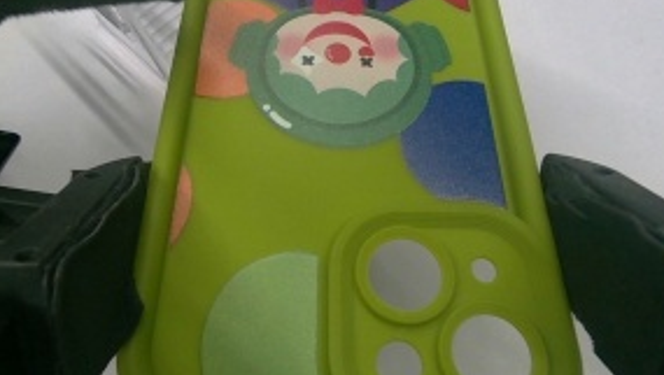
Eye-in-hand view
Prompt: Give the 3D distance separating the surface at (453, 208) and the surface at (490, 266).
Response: About 1.1 cm

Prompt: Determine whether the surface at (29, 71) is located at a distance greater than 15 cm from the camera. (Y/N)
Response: Y

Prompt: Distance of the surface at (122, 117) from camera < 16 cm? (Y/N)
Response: N

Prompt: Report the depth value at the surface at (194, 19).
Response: About 9.9 cm

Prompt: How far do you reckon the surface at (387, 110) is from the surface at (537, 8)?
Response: About 19.5 cm

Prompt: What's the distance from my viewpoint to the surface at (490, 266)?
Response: About 8.3 cm

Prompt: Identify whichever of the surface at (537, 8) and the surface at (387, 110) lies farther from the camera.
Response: The surface at (537, 8)

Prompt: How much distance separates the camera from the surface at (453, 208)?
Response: About 8.4 cm

